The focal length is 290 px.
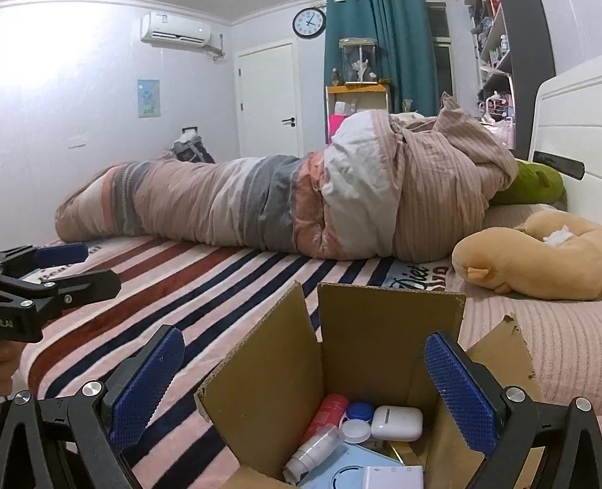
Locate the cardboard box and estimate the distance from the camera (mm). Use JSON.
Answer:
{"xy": [339, 396], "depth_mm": 286}

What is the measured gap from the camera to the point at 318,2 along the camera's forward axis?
2.418 metres

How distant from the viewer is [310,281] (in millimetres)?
618

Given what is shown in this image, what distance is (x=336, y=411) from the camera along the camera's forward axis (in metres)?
0.266

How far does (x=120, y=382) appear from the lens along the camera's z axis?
68 mm

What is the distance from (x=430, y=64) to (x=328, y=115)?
1.206 meters

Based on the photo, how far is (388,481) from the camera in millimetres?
167

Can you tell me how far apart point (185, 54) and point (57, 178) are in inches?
77.36

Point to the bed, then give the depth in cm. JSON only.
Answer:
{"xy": [217, 284], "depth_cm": 62.5}

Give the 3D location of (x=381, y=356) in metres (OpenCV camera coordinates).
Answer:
(0.075, 0.105, 0.247)

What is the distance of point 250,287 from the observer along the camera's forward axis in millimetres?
607

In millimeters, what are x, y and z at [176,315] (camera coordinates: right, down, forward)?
(-237, 134, 501)

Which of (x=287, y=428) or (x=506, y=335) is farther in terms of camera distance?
(x=287, y=428)

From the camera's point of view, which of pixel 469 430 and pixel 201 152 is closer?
pixel 469 430

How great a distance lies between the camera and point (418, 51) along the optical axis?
7.148 feet

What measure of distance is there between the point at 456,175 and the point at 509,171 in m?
0.161

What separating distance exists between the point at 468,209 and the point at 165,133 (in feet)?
9.585

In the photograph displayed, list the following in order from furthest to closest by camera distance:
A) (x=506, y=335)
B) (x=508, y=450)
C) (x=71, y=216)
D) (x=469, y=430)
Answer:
1. (x=71, y=216)
2. (x=506, y=335)
3. (x=469, y=430)
4. (x=508, y=450)

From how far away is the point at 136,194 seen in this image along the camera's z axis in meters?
0.827
